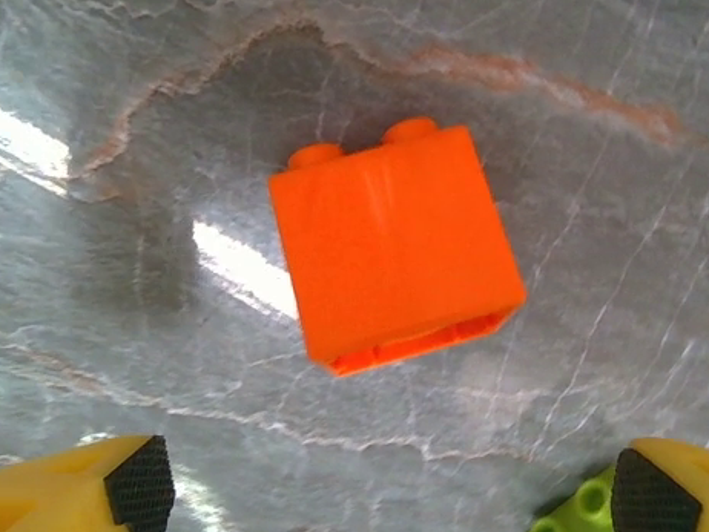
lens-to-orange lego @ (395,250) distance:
3.4 inches.
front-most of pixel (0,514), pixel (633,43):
Pixel (0,514).
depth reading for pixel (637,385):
5.5 inches.
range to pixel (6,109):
3.7 inches.
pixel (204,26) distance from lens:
3.6 inches.
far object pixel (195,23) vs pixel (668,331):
Pixel (668,331).
